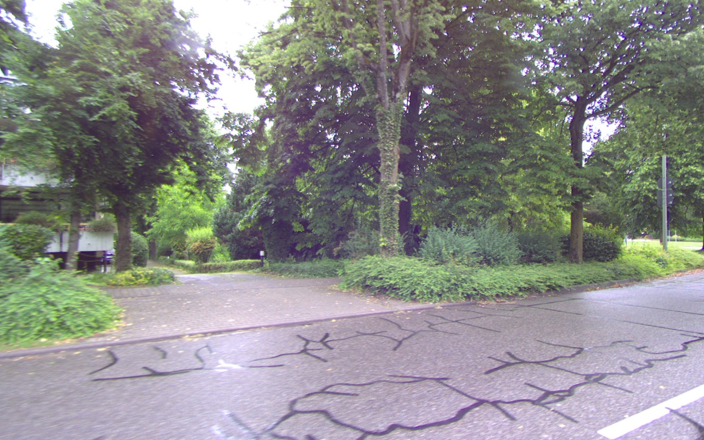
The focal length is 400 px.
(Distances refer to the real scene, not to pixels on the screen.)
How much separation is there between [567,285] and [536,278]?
1176 mm

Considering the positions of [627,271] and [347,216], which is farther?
[347,216]

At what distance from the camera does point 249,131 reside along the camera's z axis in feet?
52.5

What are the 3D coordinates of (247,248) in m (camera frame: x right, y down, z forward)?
(-6.26, 1.66, 23.91)

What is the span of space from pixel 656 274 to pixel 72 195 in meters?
19.2

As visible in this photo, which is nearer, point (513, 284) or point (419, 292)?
point (419, 292)

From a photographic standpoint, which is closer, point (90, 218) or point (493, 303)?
point (493, 303)

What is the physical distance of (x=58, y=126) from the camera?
865 centimetres

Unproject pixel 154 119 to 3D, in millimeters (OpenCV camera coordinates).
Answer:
(-5168, -2535, 10517)

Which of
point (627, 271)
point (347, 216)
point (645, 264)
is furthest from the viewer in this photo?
point (347, 216)

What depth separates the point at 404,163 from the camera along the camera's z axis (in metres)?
13.9

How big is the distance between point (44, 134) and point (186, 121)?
4643 mm

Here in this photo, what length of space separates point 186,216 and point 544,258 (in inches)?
1215

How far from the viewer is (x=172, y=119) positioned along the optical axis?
11.6 meters

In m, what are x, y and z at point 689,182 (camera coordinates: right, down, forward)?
(22.99, -2.42, 28.03)

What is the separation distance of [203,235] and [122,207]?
50.4ft

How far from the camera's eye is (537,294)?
10310 millimetres

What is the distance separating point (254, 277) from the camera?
1183cm

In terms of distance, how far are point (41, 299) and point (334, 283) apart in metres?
6.81

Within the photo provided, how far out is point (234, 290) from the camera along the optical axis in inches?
377

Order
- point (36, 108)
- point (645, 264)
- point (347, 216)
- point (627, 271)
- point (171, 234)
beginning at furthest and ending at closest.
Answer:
point (171, 234), point (347, 216), point (645, 264), point (627, 271), point (36, 108)

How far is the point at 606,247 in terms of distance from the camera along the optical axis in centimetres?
1523

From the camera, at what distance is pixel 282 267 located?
15028 mm
